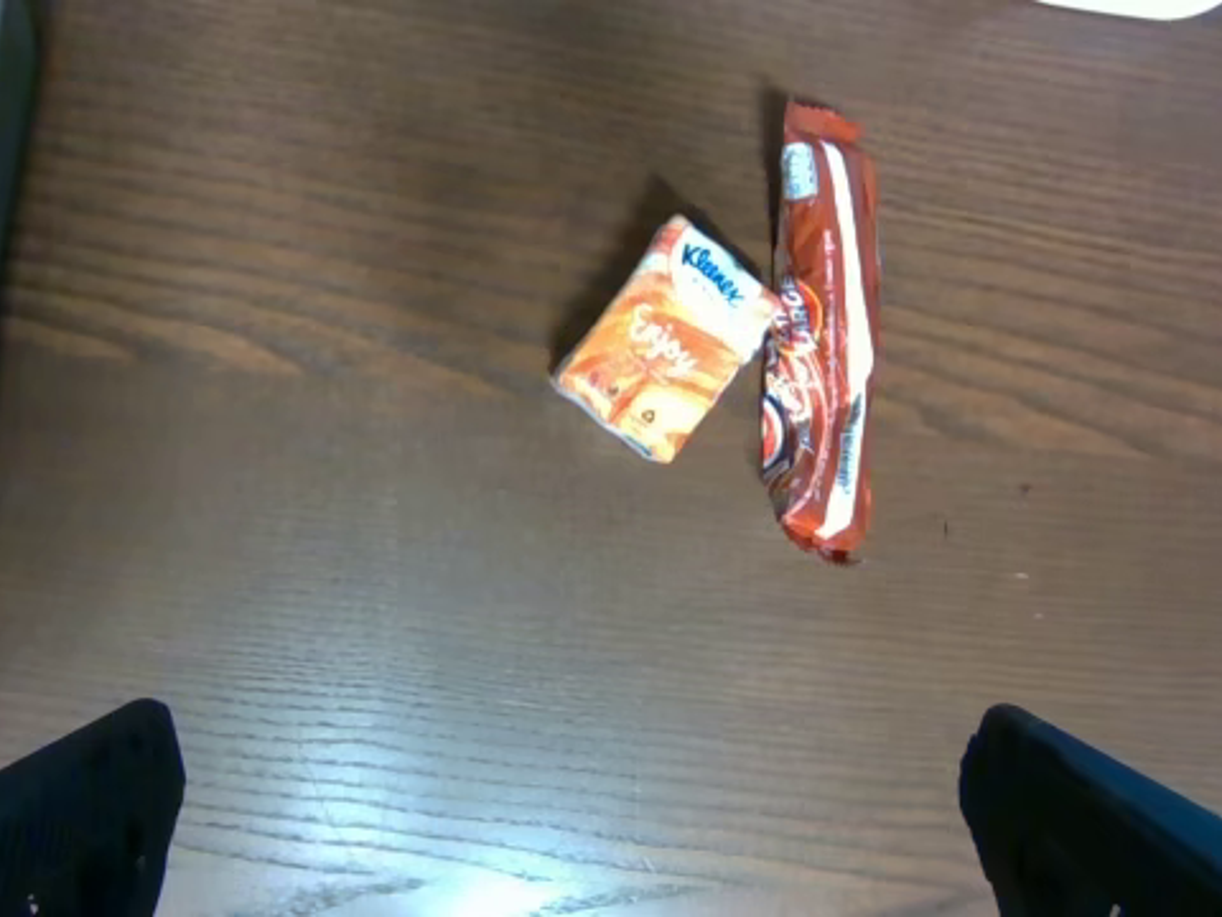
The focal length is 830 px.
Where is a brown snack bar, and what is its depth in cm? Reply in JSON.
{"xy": [828, 268], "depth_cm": 30.3}
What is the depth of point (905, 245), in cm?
33.1
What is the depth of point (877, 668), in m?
0.326
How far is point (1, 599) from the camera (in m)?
0.288
